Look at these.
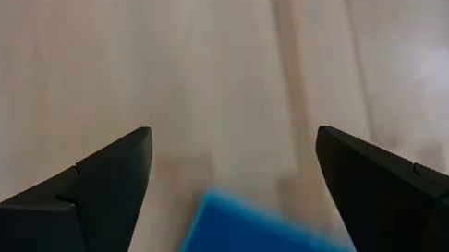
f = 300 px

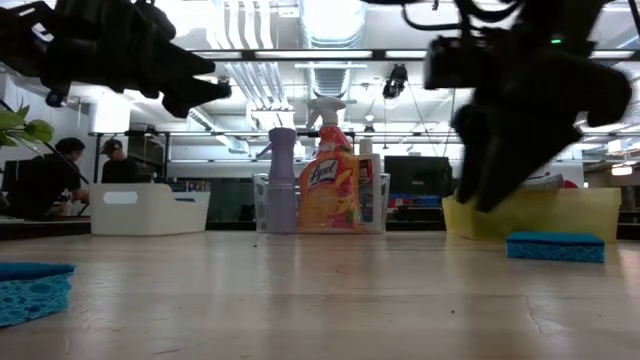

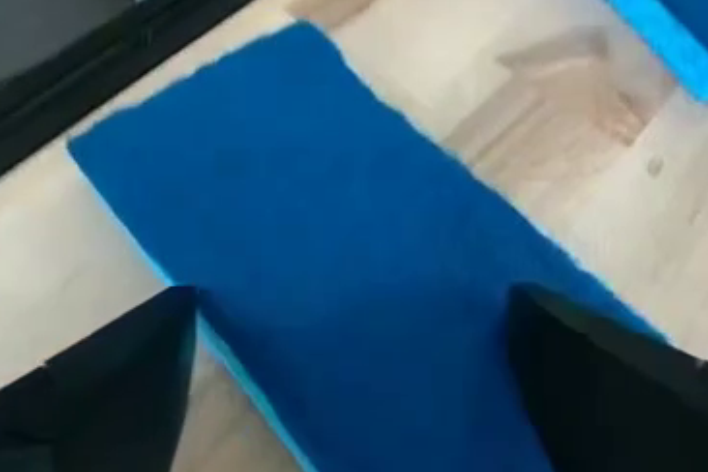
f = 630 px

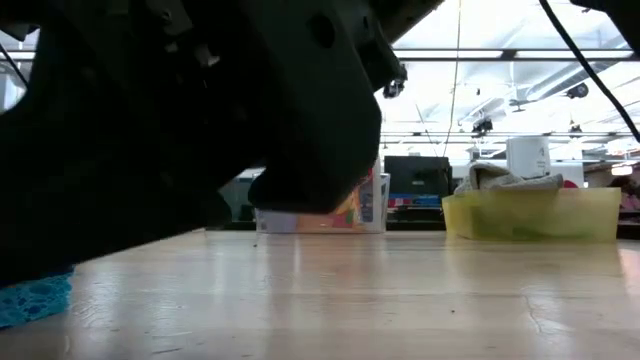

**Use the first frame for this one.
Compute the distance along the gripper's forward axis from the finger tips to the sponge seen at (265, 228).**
1.0 inches

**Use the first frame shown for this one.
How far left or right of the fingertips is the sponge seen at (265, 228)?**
0.7 inches right

